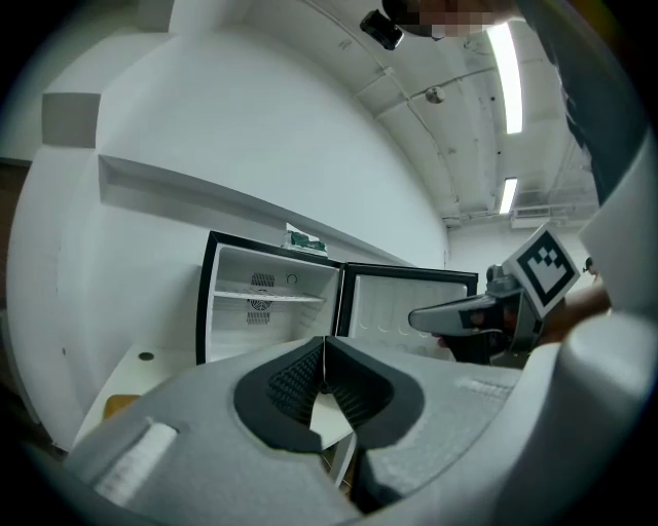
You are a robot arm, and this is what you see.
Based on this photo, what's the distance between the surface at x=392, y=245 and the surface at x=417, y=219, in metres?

~0.973 metres

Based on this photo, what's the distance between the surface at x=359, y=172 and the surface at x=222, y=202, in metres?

~0.971 metres

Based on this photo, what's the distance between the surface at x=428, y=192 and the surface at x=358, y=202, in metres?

~2.519 metres

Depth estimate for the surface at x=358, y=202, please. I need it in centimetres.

~105.6 centimetres

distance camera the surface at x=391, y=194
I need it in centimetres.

~143.0 centimetres

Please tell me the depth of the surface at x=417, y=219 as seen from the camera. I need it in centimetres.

~195.4 centimetres

